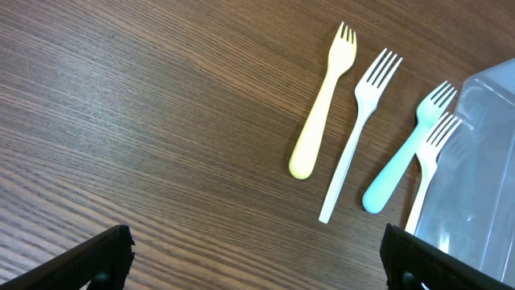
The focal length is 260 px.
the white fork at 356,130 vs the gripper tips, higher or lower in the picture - higher
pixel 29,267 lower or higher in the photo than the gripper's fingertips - lower
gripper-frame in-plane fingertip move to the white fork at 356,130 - right: 3.7 in, down: 0.9 in
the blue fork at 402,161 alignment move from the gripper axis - right: 5.5 in, down: 2.0 in
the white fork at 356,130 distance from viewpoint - 9.7 in
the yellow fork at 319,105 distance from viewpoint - 9.4 in
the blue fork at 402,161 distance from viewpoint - 9.8 in
